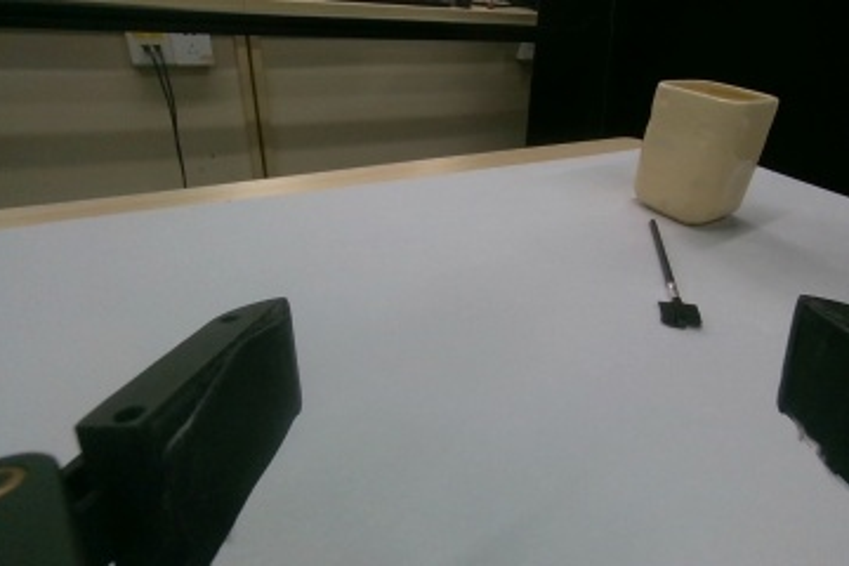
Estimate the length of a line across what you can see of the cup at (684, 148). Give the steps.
Physical size ≈ 9.8 cm
Endpoints: (645, 138), (755, 166)
Size in the image = √((755 - 645)² + (166 - 138)²) = 114 px
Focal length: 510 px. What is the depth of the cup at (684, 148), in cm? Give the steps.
Distance from the camera = focal length · physical size / size in the image = 510 · 9.8 / 114 = 43.8 cm
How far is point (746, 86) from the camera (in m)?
1.141
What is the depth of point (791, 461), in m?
0.233
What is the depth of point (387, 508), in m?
0.194
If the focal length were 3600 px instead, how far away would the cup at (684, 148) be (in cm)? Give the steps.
Distance from the camera = focal length · physical size / size in the image = 3600 · 9.8 / 114 = 309.5 cm
